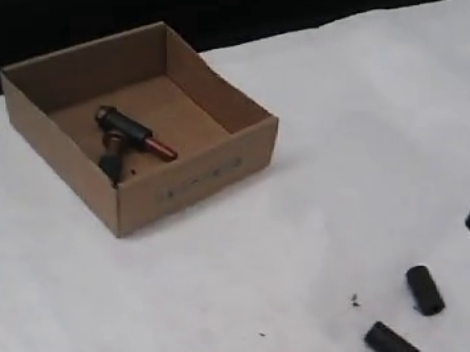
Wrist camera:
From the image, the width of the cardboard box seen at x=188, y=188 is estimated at 0.156 metres.
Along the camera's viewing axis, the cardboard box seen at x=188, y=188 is 0.480 metres out.
